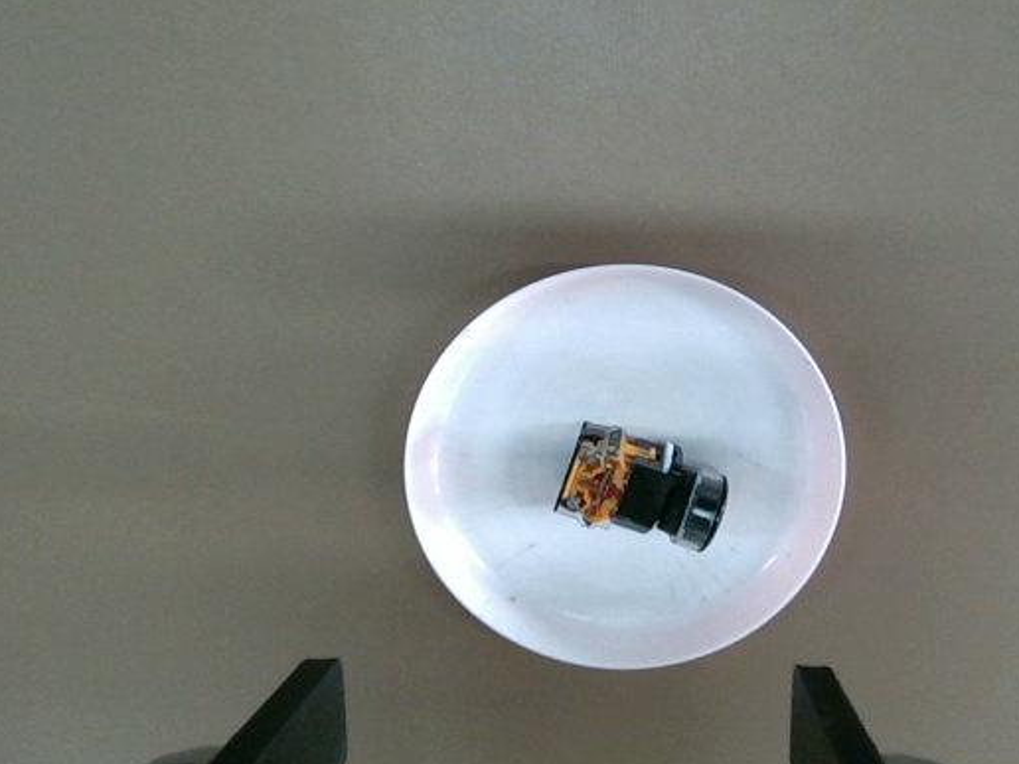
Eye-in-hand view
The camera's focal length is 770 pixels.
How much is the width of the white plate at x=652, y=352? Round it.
7 in.

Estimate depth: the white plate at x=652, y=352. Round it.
13 in.

